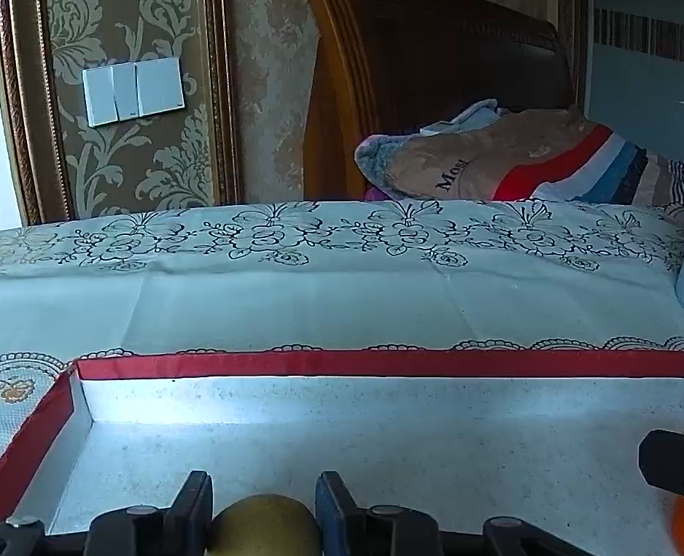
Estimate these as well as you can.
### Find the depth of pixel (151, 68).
~78.0cm.

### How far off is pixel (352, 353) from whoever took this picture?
~23.4cm.

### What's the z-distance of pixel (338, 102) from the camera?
~108.2cm.

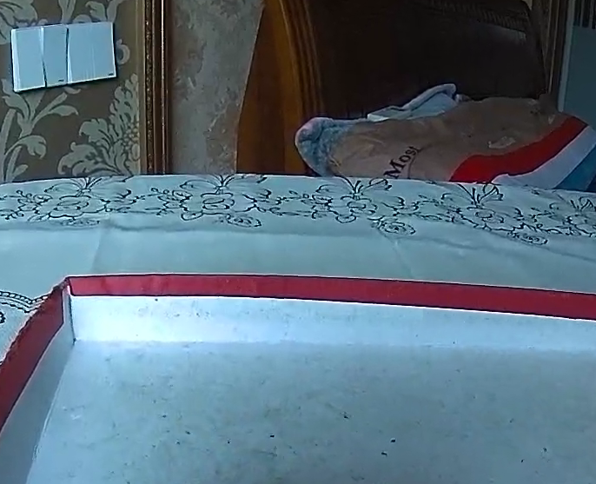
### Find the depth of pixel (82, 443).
~23.6cm.

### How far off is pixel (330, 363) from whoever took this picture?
~30.6cm.

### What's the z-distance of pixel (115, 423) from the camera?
~24.9cm.

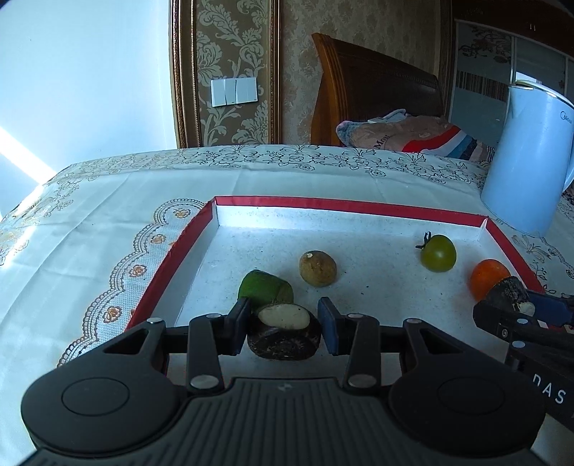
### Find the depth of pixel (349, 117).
~107.0cm.

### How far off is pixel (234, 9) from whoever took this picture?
~61.1cm.

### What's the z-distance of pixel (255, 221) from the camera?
~27.2cm.

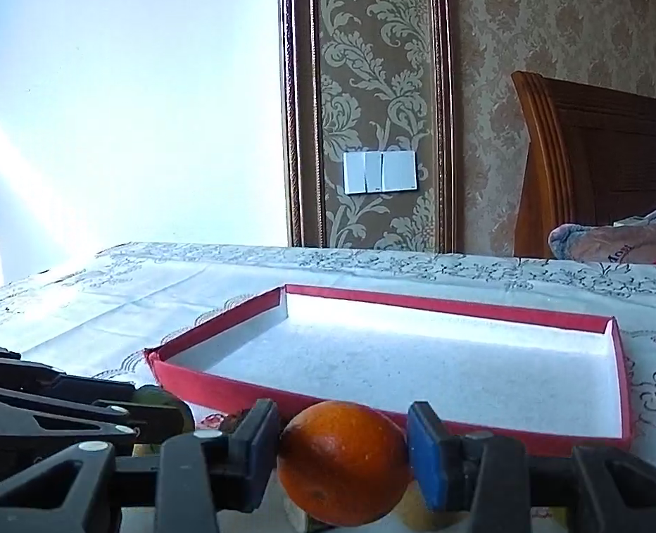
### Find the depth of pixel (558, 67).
~133.6cm.

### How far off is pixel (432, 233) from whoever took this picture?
~121.8cm.

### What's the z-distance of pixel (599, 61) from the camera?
~139.9cm.

